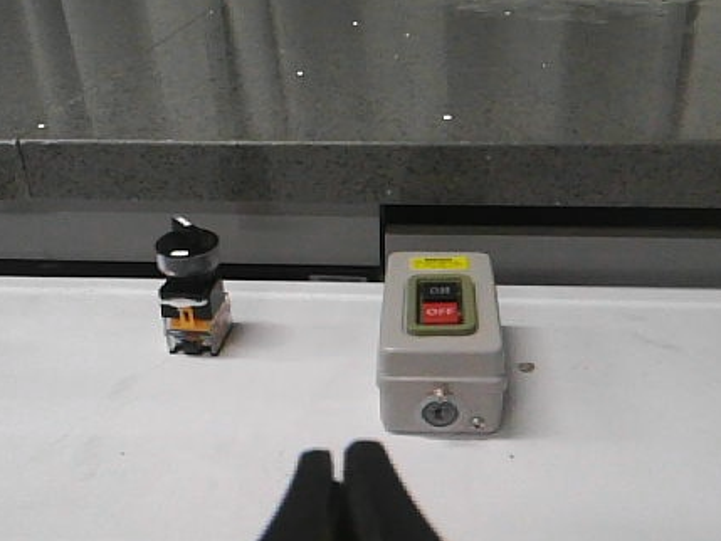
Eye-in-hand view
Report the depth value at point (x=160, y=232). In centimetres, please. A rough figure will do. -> roughly 54 centimetres
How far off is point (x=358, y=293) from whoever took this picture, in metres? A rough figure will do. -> roughly 0.53 metres
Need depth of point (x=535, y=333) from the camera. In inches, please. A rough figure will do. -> roughly 19 inches
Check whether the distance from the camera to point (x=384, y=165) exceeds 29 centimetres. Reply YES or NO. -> YES
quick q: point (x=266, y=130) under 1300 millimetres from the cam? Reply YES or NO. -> YES
